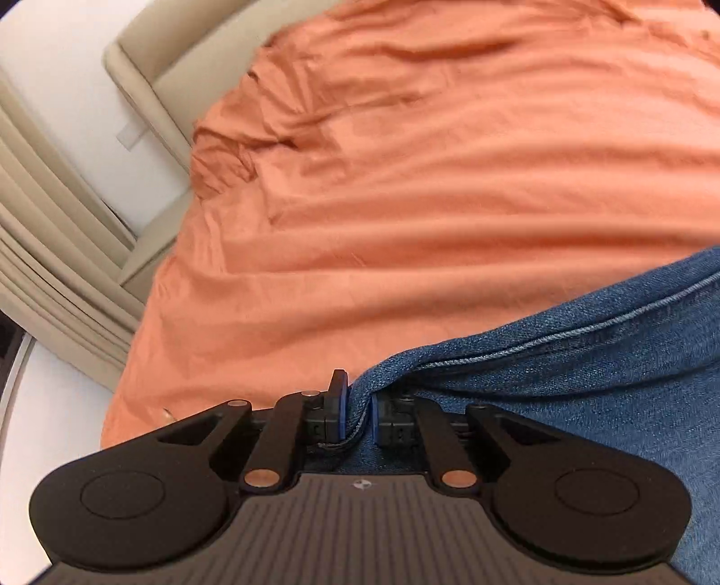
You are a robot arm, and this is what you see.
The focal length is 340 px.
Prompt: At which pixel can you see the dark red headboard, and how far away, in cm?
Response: I don't see the dark red headboard anywhere in the frame.

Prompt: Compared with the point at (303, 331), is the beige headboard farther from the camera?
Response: yes

